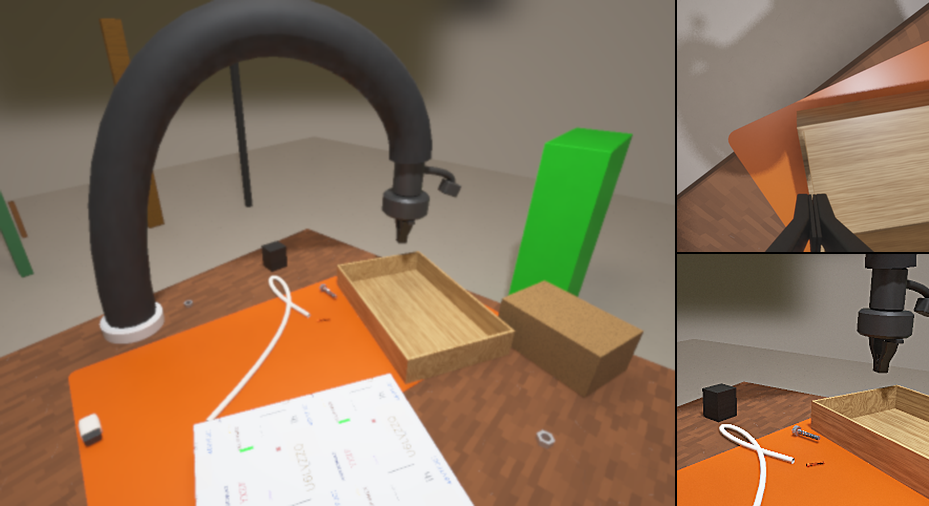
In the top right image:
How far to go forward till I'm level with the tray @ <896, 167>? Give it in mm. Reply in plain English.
About 68 mm along the axis.
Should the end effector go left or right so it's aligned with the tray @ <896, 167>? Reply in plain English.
Hmm, right.
